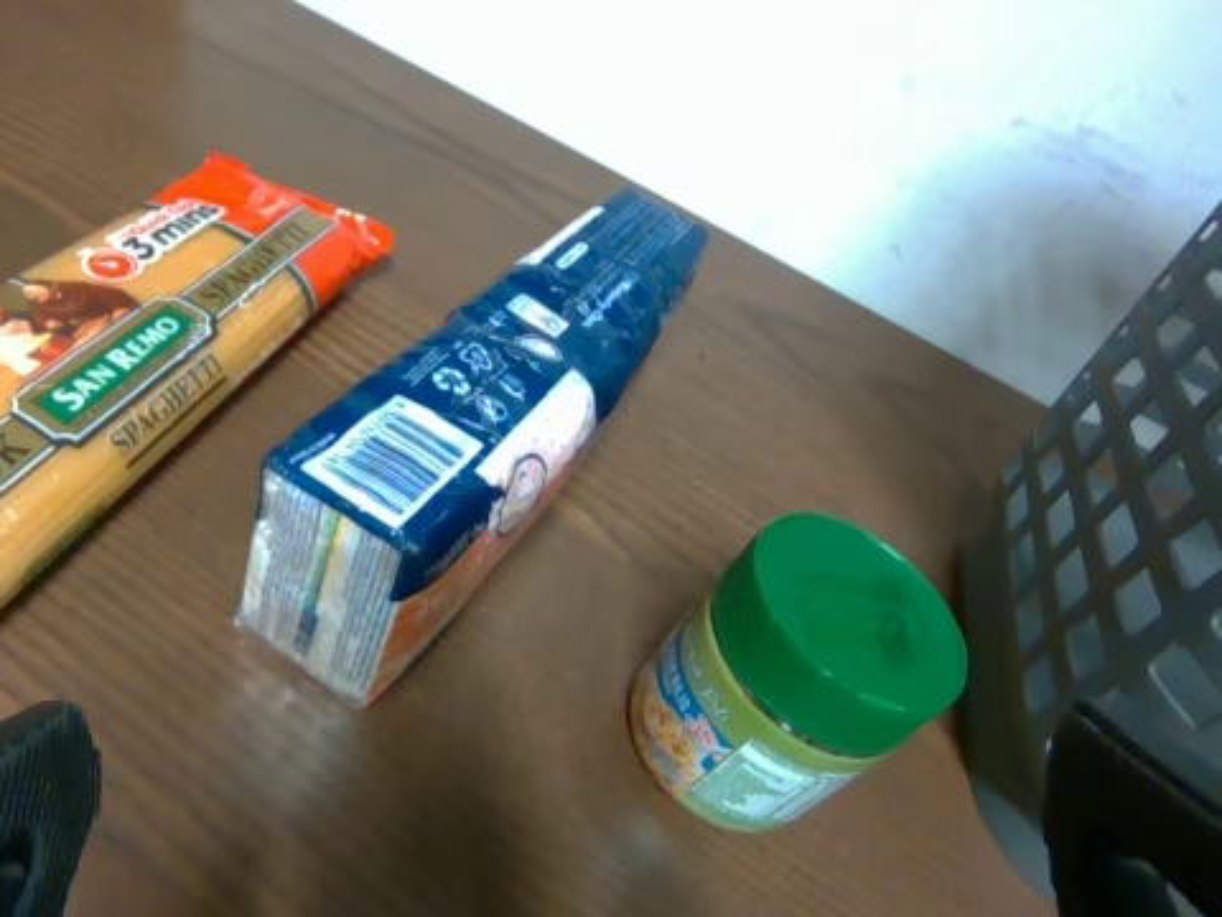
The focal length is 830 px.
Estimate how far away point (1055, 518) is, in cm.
32.3
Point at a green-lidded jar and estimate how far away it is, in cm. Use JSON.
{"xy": [790, 683], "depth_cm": 21.5}
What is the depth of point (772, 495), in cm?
39.4
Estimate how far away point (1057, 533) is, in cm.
31.7
